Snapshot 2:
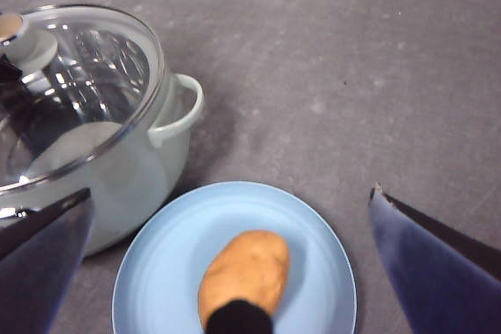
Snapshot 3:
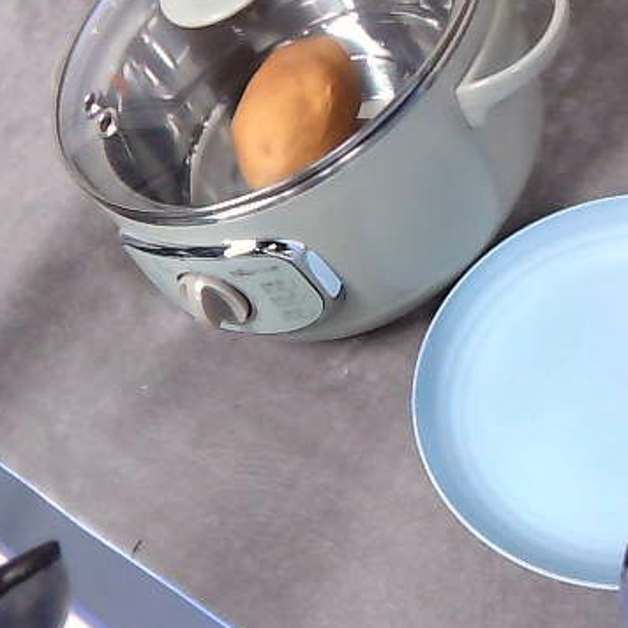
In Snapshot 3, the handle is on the right.
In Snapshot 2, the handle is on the left.
